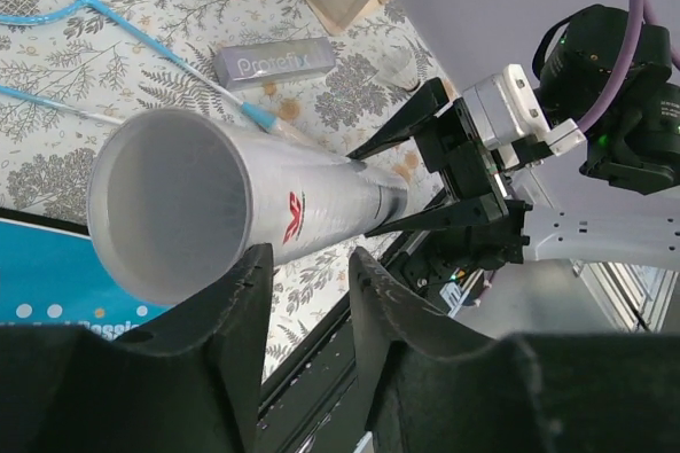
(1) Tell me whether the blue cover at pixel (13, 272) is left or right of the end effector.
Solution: left
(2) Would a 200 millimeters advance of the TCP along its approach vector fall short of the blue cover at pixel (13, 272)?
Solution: nope
